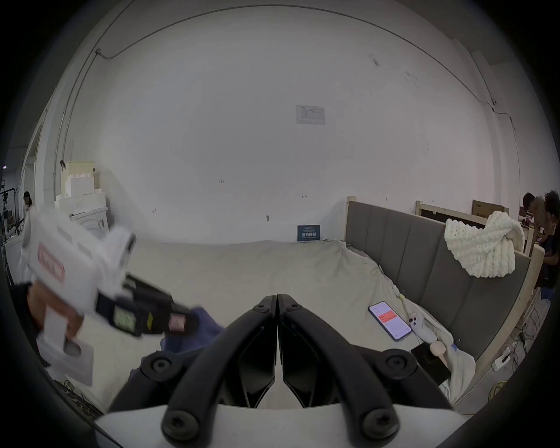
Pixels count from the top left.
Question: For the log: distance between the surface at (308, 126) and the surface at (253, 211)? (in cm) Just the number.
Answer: 76.0

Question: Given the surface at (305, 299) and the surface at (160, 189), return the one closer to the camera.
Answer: surface at (305, 299)

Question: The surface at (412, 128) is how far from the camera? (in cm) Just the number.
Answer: 108.7

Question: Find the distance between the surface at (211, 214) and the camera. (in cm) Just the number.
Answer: 118.2

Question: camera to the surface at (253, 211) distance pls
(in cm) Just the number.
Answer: 119.9

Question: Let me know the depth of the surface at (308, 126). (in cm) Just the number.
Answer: 108.1

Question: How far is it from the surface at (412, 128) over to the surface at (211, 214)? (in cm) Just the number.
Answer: 200.0

